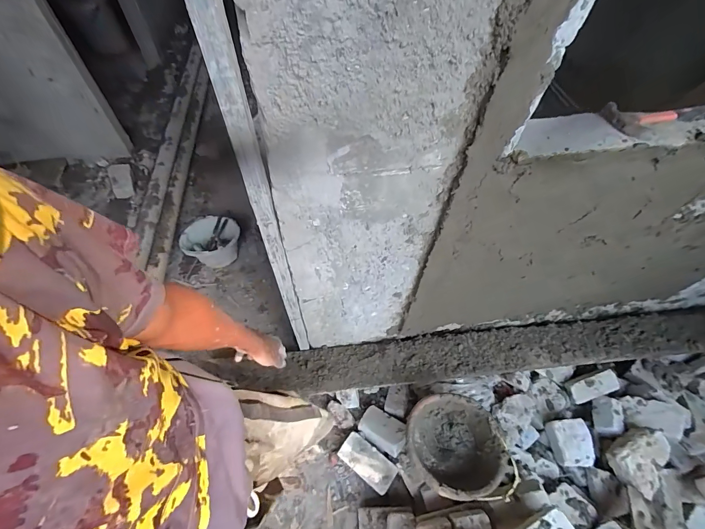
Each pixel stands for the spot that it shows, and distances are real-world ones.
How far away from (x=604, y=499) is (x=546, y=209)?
1.011 m

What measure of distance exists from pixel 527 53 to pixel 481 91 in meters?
0.070

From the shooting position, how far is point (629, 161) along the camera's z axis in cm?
65.7

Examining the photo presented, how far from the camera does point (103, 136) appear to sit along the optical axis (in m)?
1.799

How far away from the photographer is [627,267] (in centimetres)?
107.2

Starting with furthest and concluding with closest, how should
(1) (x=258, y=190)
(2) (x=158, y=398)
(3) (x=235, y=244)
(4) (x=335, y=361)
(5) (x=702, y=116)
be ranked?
1. (3) (x=235, y=244)
2. (4) (x=335, y=361)
3. (5) (x=702, y=116)
4. (1) (x=258, y=190)
5. (2) (x=158, y=398)

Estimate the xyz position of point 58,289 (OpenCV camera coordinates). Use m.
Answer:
(-0.169, 0.014, 0.195)

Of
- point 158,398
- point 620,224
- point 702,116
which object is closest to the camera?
point 158,398

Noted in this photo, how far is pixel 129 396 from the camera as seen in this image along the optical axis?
0.739ft

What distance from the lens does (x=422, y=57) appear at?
1.484 feet

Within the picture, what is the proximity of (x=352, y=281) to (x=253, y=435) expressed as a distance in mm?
454

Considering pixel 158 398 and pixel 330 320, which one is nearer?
pixel 158 398

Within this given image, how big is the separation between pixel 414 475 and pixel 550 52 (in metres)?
1.180

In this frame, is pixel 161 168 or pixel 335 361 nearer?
pixel 335 361

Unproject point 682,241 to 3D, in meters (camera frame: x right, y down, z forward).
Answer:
(0.940, -0.065, 0.966)

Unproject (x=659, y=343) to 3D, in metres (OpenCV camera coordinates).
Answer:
(1.177, 0.302, 1.300)

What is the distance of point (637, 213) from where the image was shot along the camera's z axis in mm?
810

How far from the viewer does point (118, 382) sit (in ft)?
0.706

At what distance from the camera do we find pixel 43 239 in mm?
190

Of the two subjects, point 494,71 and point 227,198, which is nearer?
point 494,71

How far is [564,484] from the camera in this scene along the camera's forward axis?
3.565 ft

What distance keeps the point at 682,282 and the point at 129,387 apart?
1.737 meters

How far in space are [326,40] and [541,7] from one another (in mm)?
261
